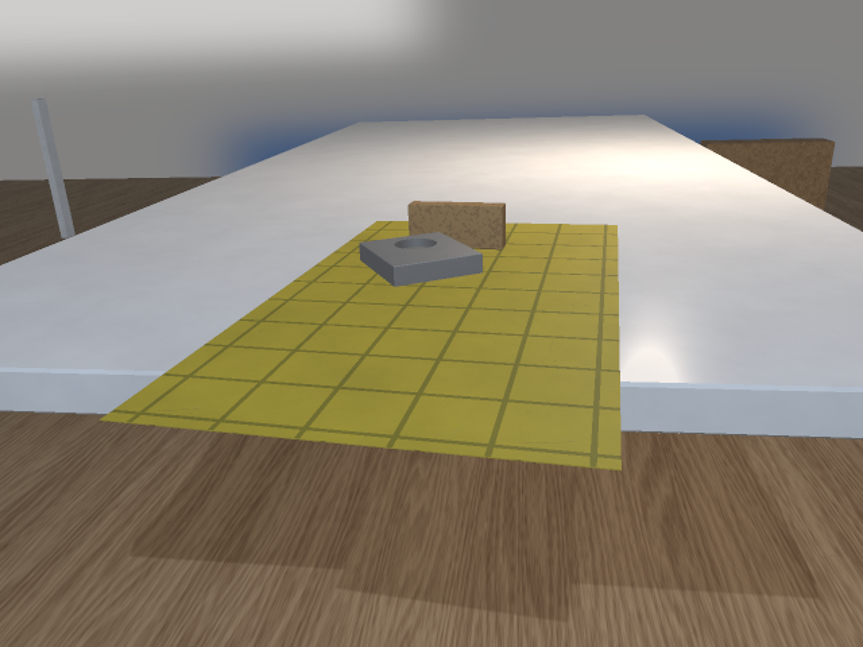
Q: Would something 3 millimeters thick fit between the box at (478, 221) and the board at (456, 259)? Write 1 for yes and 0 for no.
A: 1
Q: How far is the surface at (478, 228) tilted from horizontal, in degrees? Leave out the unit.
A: 90
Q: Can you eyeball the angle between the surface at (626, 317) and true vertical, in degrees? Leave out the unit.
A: 89
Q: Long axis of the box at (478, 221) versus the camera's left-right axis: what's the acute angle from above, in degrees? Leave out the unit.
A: 17
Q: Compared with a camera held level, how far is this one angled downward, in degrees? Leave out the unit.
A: 21
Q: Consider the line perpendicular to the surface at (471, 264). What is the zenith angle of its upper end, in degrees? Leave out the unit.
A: 90
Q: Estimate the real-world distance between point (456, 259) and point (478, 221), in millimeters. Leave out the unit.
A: 85
